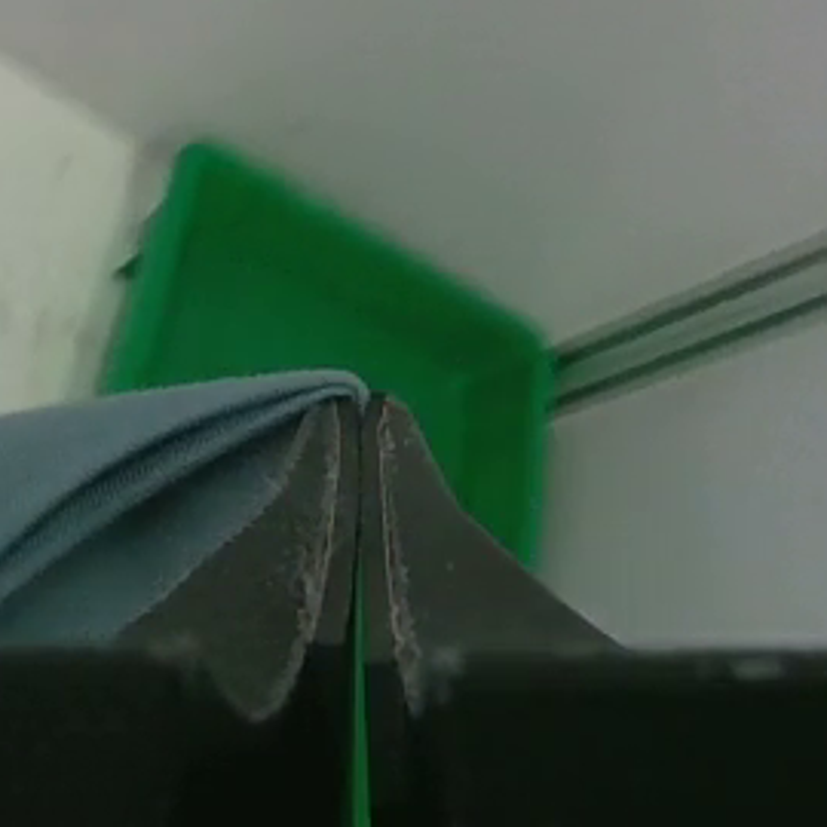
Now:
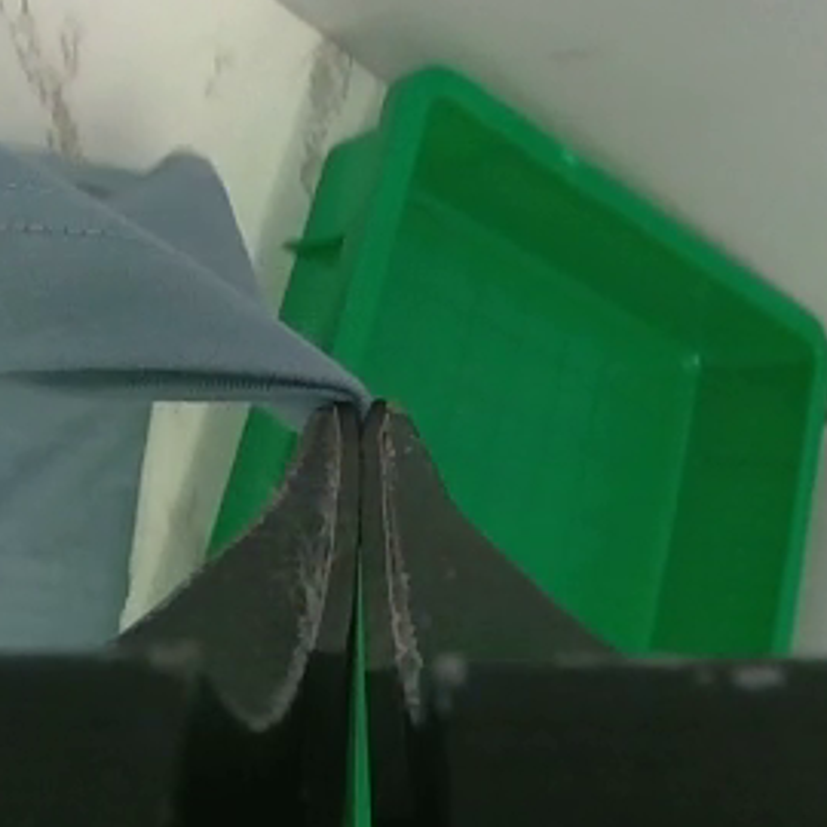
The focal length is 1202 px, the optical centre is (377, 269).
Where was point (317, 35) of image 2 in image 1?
[133, 145]
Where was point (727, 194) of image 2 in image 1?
[431, 224]
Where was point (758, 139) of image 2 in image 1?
[431, 172]
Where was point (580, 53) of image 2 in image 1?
[302, 126]
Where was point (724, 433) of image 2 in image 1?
[482, 426]
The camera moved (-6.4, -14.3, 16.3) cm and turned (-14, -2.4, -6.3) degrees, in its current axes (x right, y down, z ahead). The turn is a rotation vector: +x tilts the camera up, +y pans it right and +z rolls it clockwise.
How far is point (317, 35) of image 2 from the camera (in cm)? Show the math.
In image 1: (133, 145)
Lens distortion: small
Corrected for the turn = (133, 145) rotated by (14, 2.4, 6.3) degrees = (205, -189)
Parallax in y = -189 - 35 = -224 px
Pixels from centre = -189 - 269 = -458 px
Depth = (focal length × move down - pixels from centre × move ahead) / parallax = (1202 × (-14.3) - (-458) × 16.3) / (-224) = (-17188.6 - (-7465.4)) / (-224) = -9723.2 / (-224) = 43.4 cm
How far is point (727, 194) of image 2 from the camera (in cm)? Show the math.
In image 1: (431, 224)
Lens distortion: small
Corrected for the turn = (431, 224) rotated by (14, 2.4, 6.3) degrees = (506, -69)
Parallax in y = -69 - 194 = -263 px
Pixels from centre = -69 - 269 = -338 px
Depth = (focal length × move down - pixels from centre × move ahead) / parallax = (1202 × (-14.3) - (-338) × 16.3) / (-263) = (-17188.6 - (-5509.4)) / (-263) = -11679.2 / (-263) = 44.4 cm
